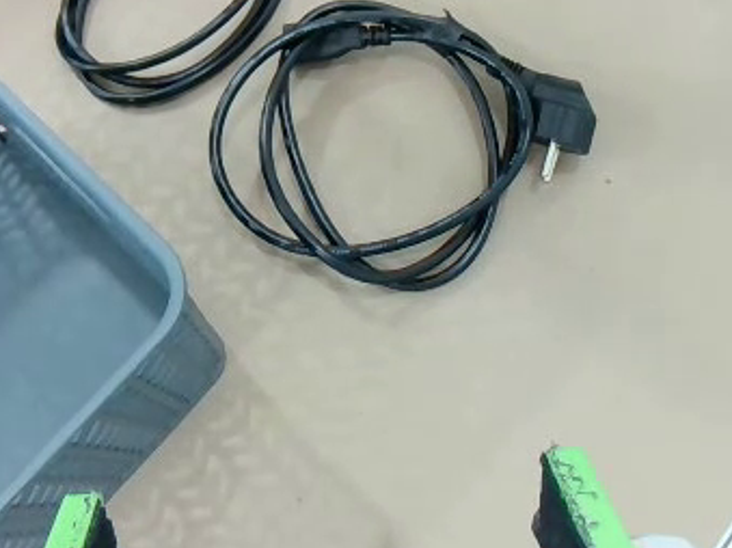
- How far does the camera sit from the spot at pixel <702, 462>?
- 368 millimetres
- How far does the camera sit from the spot at pixel <666, 59>?
- 429 millimetres
- How far does the camera sit from the spot at pixel <68, 471>?
- 279 millimetres
- How far does the camera sit from the spot at pixel <50, 244>?
- 407 millimetres
